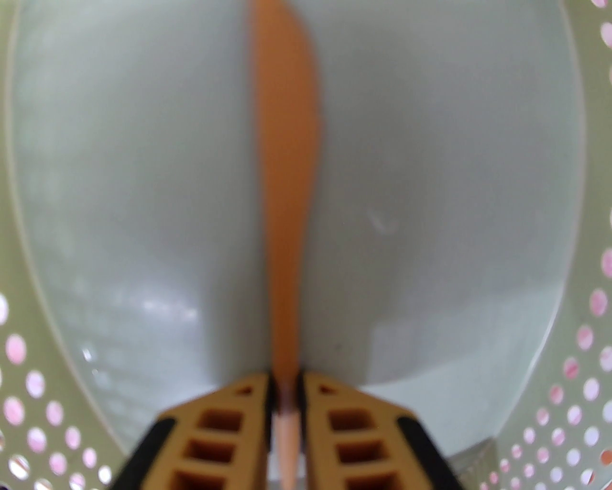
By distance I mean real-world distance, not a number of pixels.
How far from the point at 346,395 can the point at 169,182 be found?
0.223 feet

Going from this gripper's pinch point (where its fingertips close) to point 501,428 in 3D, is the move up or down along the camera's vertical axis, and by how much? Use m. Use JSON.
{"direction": "down", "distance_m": 0.051}

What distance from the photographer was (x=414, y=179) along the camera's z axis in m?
0.07

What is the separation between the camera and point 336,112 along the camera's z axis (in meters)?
0.07

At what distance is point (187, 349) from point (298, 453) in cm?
6.0

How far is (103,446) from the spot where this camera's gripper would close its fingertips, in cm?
9.5

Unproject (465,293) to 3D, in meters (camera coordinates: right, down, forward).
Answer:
(0.051, 0.018, 0.080)

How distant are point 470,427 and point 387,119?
133mm

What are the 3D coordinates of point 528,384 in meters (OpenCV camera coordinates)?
(0.106, 0.067, 0.093)

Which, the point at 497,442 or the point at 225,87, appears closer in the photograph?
the point at 225,87

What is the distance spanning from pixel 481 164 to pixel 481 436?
13.3 centimetres

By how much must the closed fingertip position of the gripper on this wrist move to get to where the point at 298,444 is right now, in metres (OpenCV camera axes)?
(0.002, 0.028, 0.005)

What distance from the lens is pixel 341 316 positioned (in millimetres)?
81

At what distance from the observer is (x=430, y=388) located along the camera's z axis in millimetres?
91

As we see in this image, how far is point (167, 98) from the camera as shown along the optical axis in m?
0.06

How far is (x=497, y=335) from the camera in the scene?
0.281 feet

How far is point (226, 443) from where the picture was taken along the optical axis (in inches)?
2.16

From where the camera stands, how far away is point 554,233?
0.07 meters

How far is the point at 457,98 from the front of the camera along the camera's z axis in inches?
2.51

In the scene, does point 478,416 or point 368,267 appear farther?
point 478,416

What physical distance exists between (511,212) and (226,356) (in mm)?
91

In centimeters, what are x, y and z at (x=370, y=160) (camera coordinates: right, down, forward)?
(1.9, -1.6, 6.9)

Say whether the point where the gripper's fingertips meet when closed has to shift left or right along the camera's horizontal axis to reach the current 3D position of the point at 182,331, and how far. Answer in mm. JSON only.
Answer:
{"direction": "left", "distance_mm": 31}

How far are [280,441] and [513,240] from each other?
10.1 centimetres
